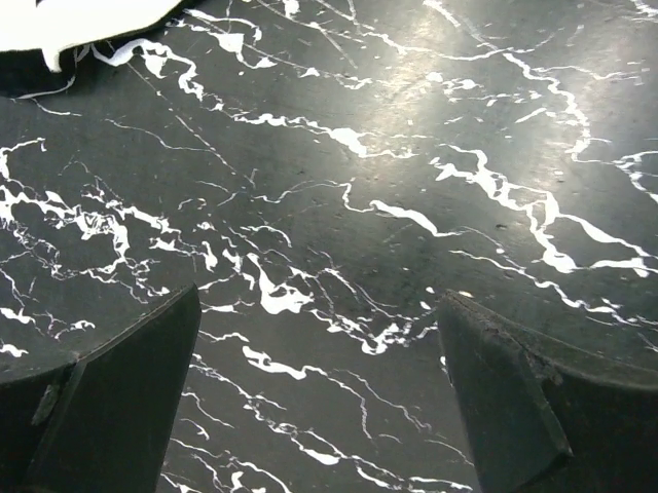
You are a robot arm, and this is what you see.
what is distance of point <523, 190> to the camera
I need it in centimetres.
Roughly 26.1 centimetres.

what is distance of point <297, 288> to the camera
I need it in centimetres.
Roughly 29.7 centimetres.

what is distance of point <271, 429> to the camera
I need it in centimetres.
Roughly 31.7 centimetres.

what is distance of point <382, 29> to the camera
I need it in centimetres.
Roughly 26.4 centimetres.

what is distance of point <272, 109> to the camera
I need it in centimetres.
Roughly 28.4 centimetres.

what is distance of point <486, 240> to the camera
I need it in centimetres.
Roughly 26.9 centimetres.

